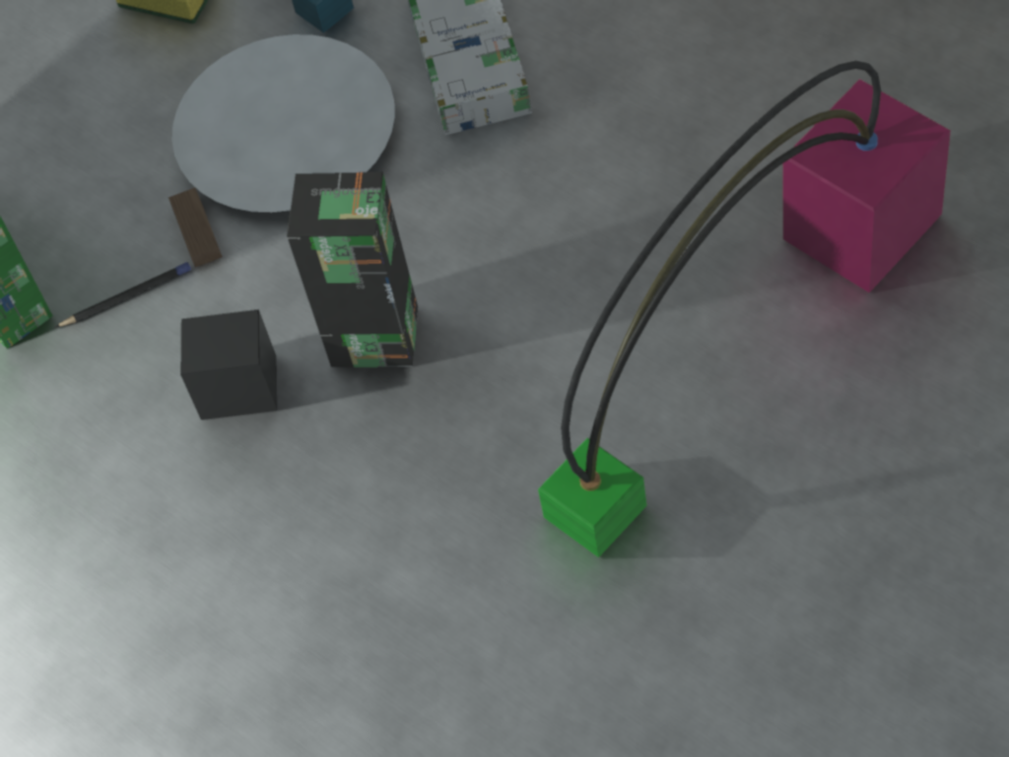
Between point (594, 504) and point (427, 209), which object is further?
point (427, 209)

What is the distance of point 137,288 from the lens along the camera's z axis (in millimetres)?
1942

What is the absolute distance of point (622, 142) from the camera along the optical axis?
197.8cm

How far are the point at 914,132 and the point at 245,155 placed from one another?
0.633 m

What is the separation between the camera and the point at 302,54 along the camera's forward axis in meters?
2.065

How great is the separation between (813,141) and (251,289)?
55.0 centimetres

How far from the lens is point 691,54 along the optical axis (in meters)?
2.025

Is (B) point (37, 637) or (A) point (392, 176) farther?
(A) point (392, 176)

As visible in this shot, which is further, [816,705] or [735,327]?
[735,327]

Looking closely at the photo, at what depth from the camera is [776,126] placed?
1.968 meters

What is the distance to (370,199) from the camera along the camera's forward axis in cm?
172.2

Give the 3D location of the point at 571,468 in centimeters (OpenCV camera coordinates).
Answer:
(5.4, 7.2, 170.6)

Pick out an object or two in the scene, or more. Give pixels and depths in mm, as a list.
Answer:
- box (354, 268): 1747 mm
- block (195, 227): 1961 mm

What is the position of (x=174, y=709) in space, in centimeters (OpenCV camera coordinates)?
(-26.7, 26.8, 172.1)

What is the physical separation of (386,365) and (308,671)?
295 mm

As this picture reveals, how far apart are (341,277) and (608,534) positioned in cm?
30.6

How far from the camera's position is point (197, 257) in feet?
6.388

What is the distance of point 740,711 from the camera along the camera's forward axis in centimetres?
166.6
